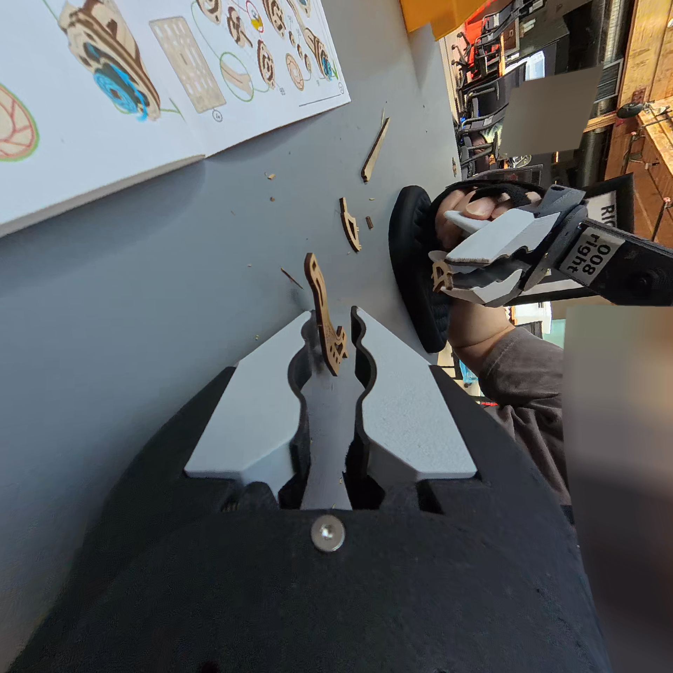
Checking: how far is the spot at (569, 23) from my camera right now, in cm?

487.5 cm

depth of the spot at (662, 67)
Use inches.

188.3 in

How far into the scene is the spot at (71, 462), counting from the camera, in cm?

7.2 cm

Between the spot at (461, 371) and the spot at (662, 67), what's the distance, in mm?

7154 mm

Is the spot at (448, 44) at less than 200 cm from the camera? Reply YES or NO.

NO

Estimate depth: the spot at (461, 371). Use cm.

214.9 cm

